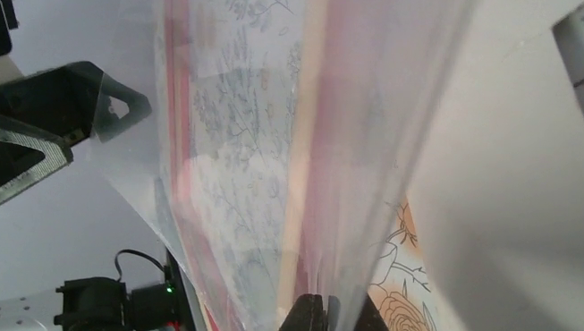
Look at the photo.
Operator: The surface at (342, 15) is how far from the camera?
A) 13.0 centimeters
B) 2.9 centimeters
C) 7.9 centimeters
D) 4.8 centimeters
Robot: A) 13.0 centimeters
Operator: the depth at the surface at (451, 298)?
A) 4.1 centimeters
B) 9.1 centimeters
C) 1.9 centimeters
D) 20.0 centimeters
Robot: B) 9.1 centimeters
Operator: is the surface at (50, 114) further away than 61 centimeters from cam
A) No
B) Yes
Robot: A) No
